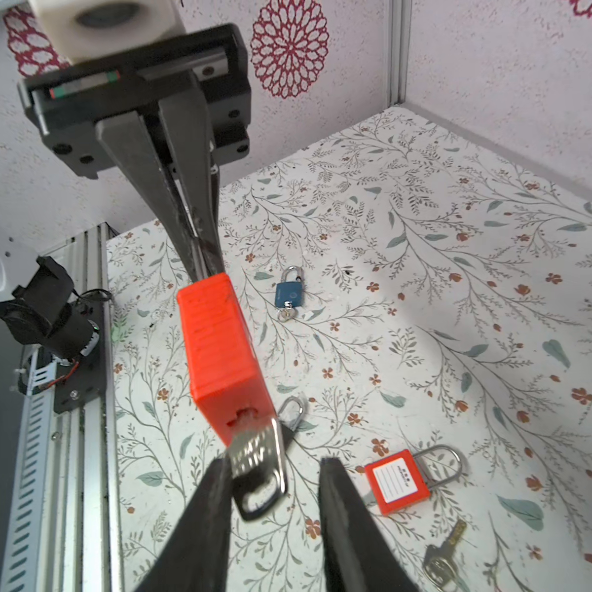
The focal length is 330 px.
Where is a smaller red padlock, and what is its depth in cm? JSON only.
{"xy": [396, 479], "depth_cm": 30.0}
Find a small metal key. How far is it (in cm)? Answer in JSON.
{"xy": [439, 566], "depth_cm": 27.3}
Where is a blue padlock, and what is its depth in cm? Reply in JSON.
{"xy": [288, 299], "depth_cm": 46.7}
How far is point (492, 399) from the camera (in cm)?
34.0
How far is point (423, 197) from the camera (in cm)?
54.9
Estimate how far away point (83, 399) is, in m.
0.446
